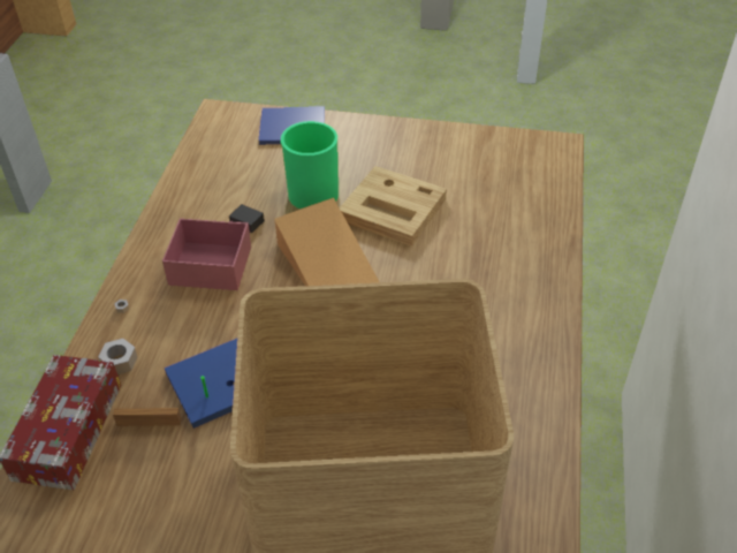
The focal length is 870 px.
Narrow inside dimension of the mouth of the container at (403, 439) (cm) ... 20 centimetres
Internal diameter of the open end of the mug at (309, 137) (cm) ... 7 centimetres
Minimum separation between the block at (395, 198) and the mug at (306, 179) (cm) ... 2 centimetres
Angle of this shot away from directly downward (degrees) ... 45°
